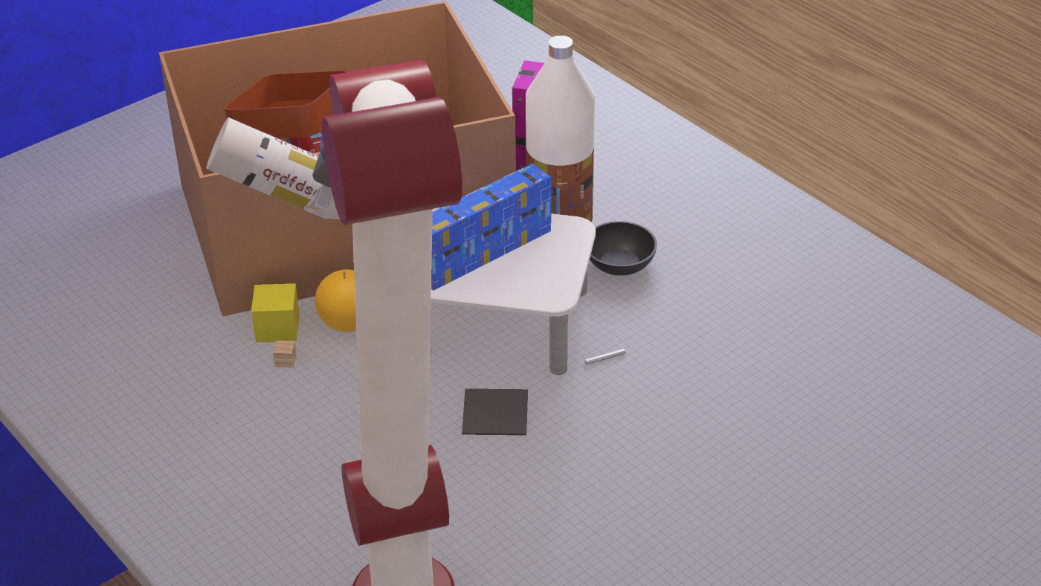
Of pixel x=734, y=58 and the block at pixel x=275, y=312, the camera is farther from pixel x=734, y=58.
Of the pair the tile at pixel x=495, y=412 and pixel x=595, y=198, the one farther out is pixel x=595, y=198.
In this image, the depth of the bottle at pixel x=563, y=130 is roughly 2.14 m.
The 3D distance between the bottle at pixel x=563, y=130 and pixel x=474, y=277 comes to 0.22 m.
